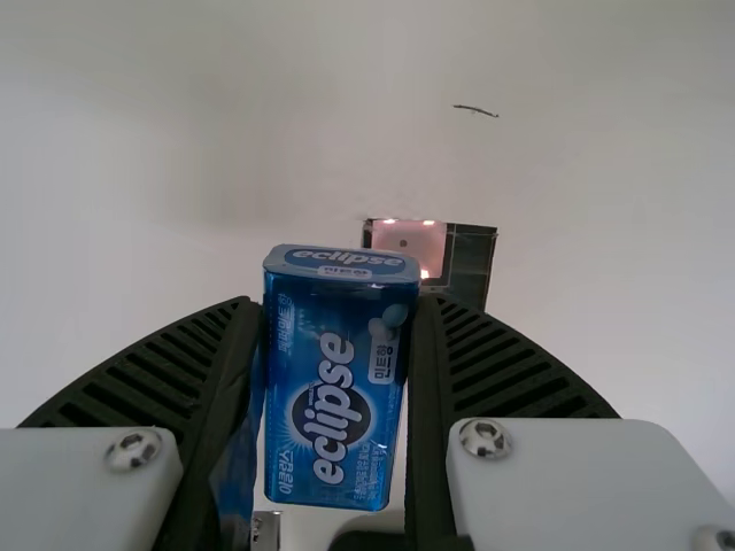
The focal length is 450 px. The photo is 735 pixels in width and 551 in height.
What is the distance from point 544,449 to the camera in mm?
64

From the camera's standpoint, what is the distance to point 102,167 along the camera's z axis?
210mm

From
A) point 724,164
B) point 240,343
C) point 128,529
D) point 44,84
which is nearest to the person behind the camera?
point 128,529

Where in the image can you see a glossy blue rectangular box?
(333,402)

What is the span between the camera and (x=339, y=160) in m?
0.22

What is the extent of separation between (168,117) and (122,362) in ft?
0.50

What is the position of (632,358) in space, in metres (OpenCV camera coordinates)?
(0.156, 0.053, 0.263)

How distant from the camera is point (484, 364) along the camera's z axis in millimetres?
93

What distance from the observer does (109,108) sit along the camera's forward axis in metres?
0.20

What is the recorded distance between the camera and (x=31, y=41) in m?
0.19

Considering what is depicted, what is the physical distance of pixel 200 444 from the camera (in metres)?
0.07

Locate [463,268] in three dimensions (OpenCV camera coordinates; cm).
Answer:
(5.1, 0.0, 23.8)

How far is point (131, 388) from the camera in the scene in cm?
8.3

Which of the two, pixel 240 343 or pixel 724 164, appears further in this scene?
pixel 724 164

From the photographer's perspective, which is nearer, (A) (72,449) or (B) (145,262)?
(A) (72,449)

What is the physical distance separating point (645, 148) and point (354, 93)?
5.93 inches

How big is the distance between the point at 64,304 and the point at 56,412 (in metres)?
0.18

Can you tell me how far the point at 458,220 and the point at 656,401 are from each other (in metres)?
0.17
